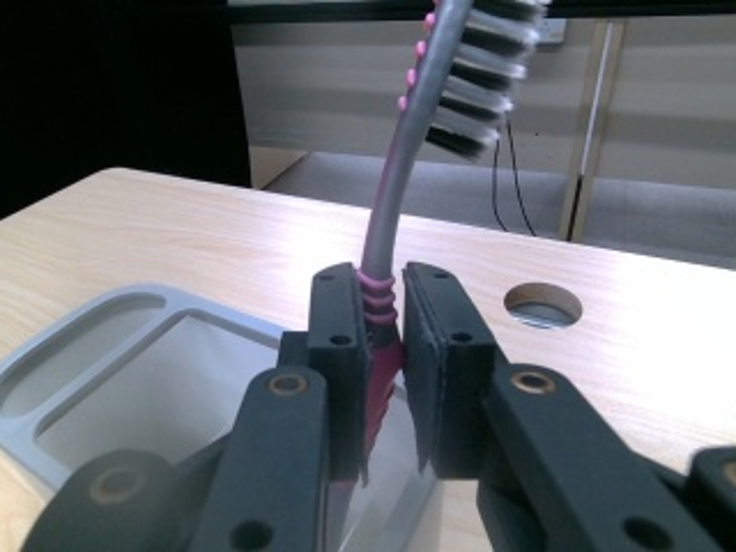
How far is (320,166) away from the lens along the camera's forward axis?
83.47 inches

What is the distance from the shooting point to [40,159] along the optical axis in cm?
100.7

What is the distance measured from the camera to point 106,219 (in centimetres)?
50.1

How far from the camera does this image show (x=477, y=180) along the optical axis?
159.8 cm

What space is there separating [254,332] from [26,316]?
305mm

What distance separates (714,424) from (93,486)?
30.0 cm

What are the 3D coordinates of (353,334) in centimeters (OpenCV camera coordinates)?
(-0.3, 0.9, 8.1)

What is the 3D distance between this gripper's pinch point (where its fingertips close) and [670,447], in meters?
0.219

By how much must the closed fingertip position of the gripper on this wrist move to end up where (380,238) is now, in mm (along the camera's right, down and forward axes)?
(1, -14, -14)

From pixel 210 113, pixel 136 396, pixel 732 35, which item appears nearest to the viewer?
pixel 136 396

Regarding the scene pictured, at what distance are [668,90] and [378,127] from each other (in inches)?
29.94

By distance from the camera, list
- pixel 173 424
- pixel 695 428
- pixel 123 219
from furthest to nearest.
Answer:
pixel 123 219
pixel 695 428
pixel 173 424

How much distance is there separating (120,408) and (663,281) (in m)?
0.350

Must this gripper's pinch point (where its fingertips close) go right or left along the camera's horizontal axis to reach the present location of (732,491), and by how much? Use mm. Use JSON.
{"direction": "right", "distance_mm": 36}

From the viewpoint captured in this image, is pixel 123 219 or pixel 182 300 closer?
pixel 182 300

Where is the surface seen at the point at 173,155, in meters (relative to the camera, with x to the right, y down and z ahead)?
(-0.512, -0.318, 1.282)

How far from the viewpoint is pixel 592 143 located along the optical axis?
1344 mm

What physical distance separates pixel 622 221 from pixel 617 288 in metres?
1.403

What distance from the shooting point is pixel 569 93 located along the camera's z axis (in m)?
1.301

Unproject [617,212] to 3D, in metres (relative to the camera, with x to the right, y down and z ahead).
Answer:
(0.785, -0.200, 1.628)

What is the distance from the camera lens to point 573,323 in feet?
1.123

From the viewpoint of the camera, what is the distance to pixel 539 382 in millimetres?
73

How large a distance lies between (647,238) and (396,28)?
965 mm

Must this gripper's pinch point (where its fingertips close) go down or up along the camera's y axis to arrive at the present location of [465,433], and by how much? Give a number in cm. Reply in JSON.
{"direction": "down", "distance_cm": 1.9}

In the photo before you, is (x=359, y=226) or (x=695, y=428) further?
(x=359, y=226)

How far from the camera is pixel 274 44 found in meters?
1.531

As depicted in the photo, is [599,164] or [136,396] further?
[599,164]
